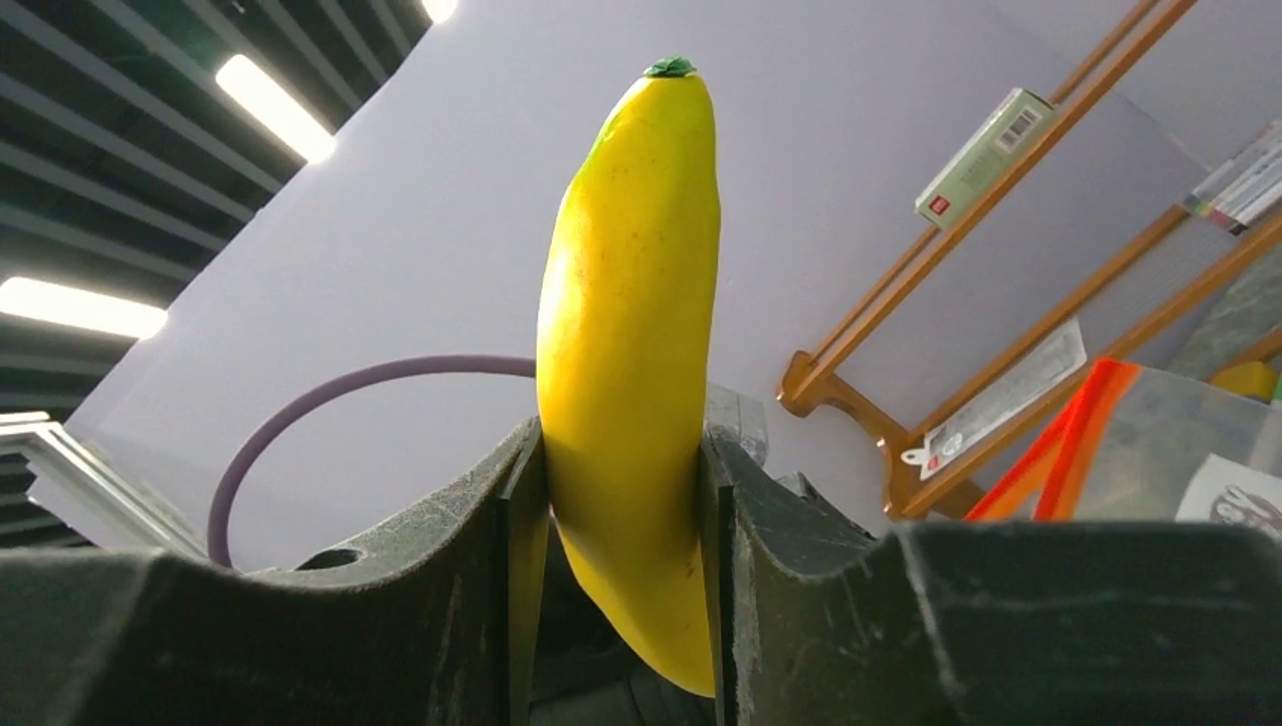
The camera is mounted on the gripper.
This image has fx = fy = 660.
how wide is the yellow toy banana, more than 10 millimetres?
yes

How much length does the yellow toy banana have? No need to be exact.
approx. 110 millimetres

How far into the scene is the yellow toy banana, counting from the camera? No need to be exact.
approx. 111 millimetres

